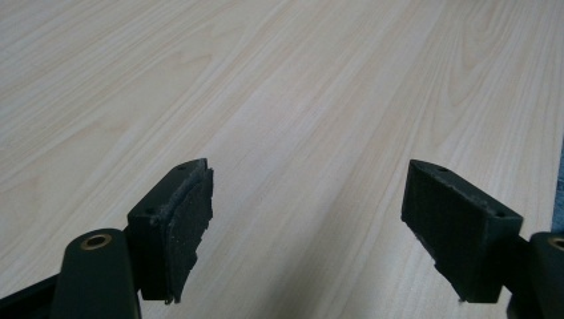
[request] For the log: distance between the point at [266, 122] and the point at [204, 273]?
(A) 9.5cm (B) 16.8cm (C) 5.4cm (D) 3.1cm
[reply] (A) 9.5cm
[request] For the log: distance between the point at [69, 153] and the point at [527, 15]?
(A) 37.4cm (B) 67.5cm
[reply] (A) 37.4cm
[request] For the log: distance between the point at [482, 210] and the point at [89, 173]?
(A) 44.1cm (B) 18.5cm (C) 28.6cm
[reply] (B) 18.5cm
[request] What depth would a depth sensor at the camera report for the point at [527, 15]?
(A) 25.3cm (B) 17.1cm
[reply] (A) 25.3cm
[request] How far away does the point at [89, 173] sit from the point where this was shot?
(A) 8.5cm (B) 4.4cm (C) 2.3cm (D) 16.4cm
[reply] (D) 16.4cm
